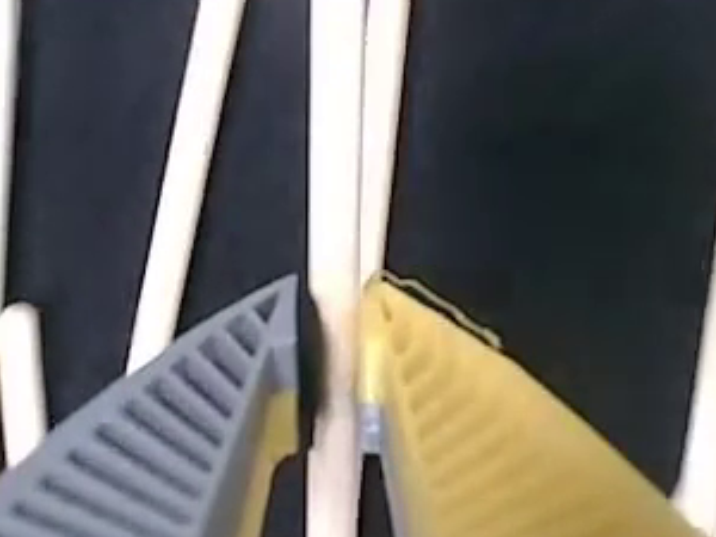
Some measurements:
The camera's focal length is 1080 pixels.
**Is it the spot at x=149, y=263 or the spot at x=175, y=449 that's farther from the camera?**
spot at x=149, y=263

**Find out if the spot at x=115, y=270 is farther than 0.22 metres from the camera
Yes or no?**
No

**In this image, is the spot at x=232, y=51 over 0.3 metres away from the camera? Yes or no?**
No

**What's the z-distance of the spot at x=213, y=196 from the camera? Answer in metres.**
0.151

